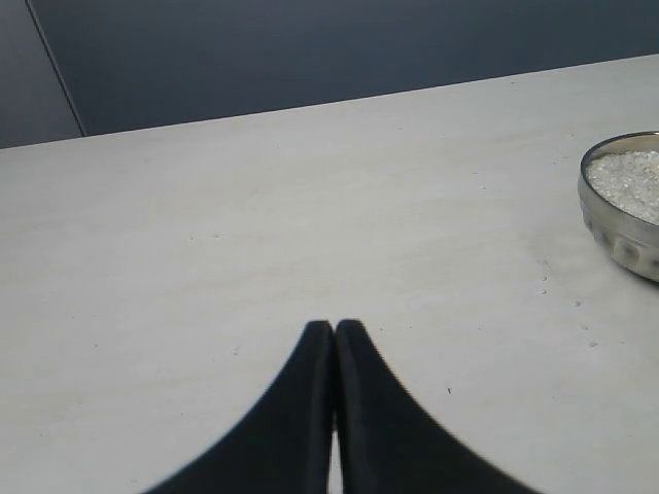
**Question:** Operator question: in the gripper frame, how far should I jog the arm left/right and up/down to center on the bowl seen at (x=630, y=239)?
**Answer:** Move 20.2 cm right and 5.9 cm down.

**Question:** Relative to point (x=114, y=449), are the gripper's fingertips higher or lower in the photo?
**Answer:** The gripper's fingertips are higher in the photo.

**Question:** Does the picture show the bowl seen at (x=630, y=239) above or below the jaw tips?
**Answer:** The bowl seen at (x=630, y=239) appears above the jaw tips in the picture.

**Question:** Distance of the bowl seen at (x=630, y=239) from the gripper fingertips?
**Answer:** Around 30.3 cm to the bowl.

